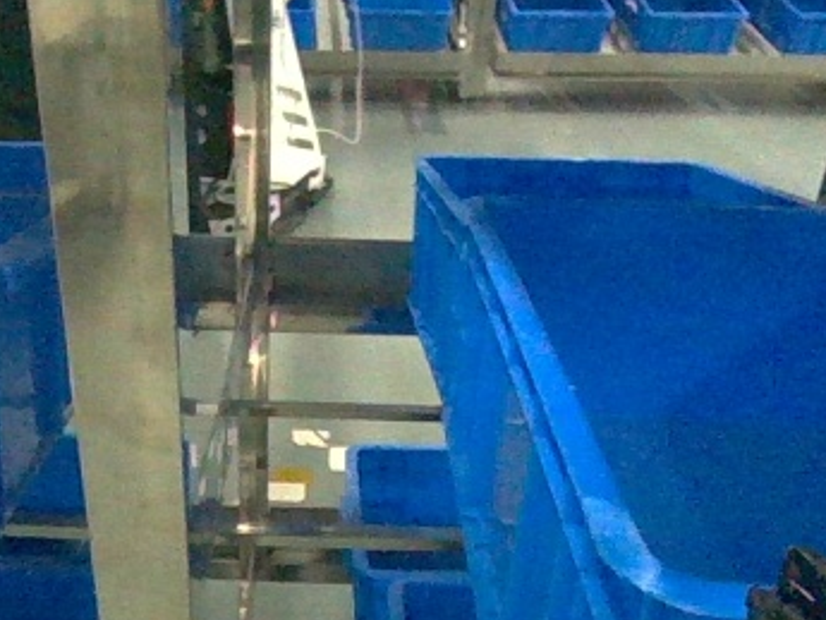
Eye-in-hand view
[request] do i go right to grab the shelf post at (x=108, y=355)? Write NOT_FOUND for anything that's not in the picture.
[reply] no
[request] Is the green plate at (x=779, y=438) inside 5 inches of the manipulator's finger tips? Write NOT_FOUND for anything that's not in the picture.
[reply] NOT_FOUND
